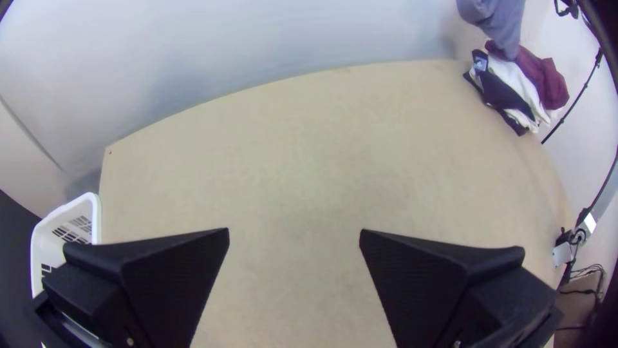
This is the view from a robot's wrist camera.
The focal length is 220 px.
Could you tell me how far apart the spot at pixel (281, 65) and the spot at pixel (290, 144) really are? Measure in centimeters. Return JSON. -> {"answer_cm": 31.2}
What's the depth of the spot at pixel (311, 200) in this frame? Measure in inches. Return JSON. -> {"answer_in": 12.5}
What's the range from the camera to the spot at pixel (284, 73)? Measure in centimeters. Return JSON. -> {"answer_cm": 57.6}
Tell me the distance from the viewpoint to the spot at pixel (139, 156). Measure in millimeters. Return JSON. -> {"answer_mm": 370}
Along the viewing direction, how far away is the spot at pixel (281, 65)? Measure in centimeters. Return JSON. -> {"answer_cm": 55.1}
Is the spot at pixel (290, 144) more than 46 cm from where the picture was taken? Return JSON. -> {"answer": false}
